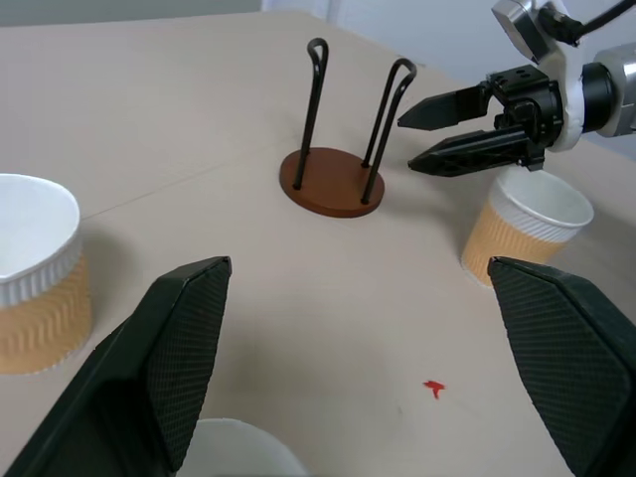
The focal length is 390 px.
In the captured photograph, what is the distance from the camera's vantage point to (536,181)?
12.33 inches

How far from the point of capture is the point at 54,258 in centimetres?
17.6

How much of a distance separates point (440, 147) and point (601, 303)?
210mm

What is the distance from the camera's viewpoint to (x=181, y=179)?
1.175ft

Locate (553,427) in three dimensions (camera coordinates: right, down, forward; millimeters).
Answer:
(47, 37, 77)

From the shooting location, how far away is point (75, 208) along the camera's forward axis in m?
0.198

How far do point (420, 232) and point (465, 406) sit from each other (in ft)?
0.540

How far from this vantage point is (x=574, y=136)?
264mm

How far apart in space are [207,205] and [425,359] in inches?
8.47

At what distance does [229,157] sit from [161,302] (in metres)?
0.345

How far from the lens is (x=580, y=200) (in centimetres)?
30.0

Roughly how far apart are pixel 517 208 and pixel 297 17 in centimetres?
76.9

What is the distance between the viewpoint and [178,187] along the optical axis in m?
0.350

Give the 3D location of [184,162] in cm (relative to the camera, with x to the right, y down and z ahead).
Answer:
(-12.9, -7.6, 37.8)

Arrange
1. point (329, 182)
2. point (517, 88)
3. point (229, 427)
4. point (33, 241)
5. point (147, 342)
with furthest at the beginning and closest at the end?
point (329, 182) → point (517, 88) → point (33, 241) → point (229, 427) → point (147, 342)

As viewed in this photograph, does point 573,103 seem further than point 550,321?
Yes

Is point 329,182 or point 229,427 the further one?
point 329,182

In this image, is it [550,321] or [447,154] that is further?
[447,154]

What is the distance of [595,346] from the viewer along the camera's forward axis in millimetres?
65

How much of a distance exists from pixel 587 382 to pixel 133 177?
36.2cm

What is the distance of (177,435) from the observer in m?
0.071

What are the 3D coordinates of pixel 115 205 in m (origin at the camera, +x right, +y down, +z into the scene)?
(-0.166, -0.029, 0.319)

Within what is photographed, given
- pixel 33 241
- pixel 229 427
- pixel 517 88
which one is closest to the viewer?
pixel 229 427
